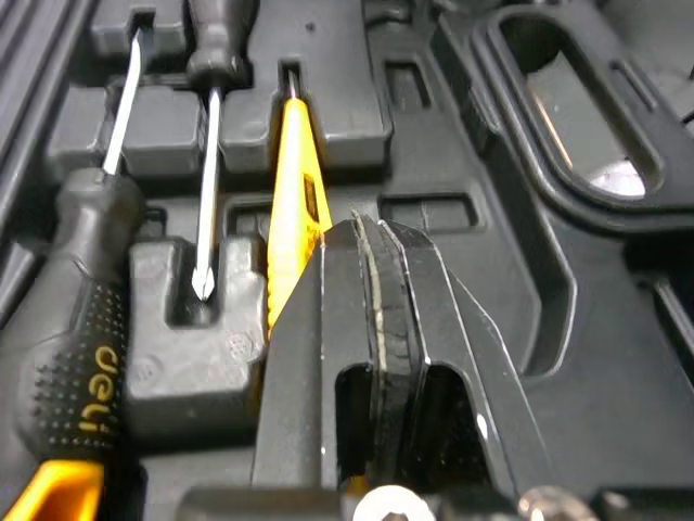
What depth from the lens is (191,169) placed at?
11.5 centimetres

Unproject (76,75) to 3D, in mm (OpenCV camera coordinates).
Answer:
(-81, -55, 126)

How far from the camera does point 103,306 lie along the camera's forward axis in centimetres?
8.6

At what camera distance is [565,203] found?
109 mm

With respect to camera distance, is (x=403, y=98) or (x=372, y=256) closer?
(x=372, y=256)

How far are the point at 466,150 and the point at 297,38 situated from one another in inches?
2.62

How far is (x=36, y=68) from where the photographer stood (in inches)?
4.71

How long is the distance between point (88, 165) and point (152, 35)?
53 mm

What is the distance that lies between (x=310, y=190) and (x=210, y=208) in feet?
0.084

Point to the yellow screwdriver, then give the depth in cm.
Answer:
[295, 174], 10.6 cm

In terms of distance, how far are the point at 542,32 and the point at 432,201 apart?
8.8cm

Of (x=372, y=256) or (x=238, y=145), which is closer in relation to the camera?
(x=372, y=256)

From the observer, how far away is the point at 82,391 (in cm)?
7.7

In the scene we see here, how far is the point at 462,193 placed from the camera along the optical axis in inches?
5.02

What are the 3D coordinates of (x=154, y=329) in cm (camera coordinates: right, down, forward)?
(-4.0, 1.4, 8.7)

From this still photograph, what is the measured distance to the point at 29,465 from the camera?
6.9 centimetres

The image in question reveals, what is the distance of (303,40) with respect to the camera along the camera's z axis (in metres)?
0.139

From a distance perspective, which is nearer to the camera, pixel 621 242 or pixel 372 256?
pixel 372 256
